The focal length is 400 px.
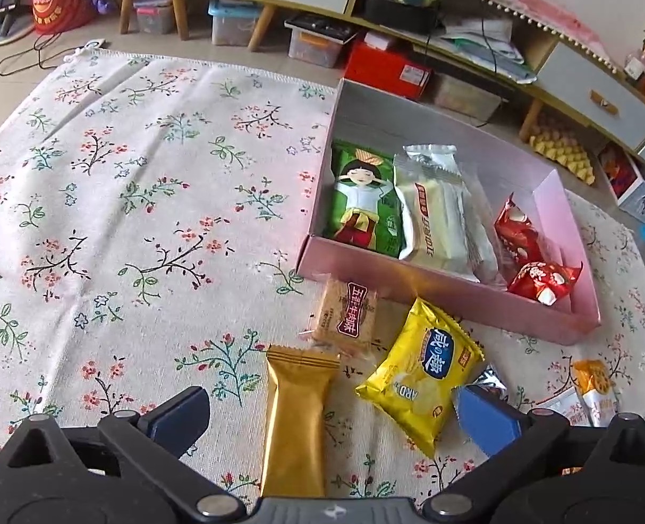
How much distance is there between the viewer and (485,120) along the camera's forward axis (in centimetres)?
107.6

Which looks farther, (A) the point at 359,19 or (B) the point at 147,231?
(A) the point at 359,19

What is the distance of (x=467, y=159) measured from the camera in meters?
0.38

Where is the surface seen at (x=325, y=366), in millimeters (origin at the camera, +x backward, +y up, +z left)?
(-217, -58, -2)

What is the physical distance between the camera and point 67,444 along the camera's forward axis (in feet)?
0.22

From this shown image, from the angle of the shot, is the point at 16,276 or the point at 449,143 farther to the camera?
the point at 449,143

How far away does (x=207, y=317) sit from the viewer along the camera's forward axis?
8.95 inches

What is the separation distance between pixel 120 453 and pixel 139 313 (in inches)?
6.34

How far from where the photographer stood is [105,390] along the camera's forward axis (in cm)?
19.0

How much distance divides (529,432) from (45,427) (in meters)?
0.12

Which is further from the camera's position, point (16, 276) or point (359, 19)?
point (359, 19)

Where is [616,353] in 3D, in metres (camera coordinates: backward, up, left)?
(-0.303, -0.083, -0.288)

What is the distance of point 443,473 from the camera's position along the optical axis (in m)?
0.21

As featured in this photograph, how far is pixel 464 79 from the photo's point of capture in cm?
96.3

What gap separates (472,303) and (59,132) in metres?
0.37

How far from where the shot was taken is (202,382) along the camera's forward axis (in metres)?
0.21

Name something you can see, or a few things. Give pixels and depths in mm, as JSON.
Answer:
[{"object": "pink box", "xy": [442, 297], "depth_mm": 256}, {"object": "yellow chip bag", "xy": [421, 372], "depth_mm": 220}, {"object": "tan cracker packet", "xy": [345, 317], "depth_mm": 229}, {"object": "gold bar", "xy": [296, 426], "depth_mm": 194}, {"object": "floral cloth", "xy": [96, 202], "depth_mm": 253}, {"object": "green packet", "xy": [362, 202], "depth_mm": 248}]

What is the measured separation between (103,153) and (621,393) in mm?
504
